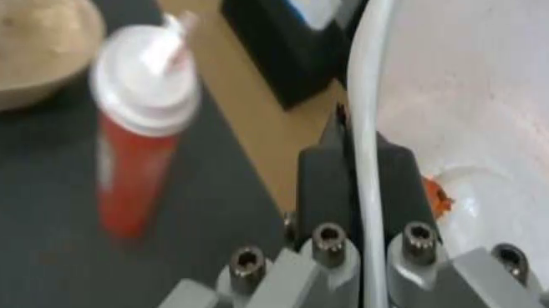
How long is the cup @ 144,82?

about 178 mm

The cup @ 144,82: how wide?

about 77 mm

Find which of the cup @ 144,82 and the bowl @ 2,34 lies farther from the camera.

the bowl

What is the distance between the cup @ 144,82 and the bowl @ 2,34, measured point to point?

about 280 mm

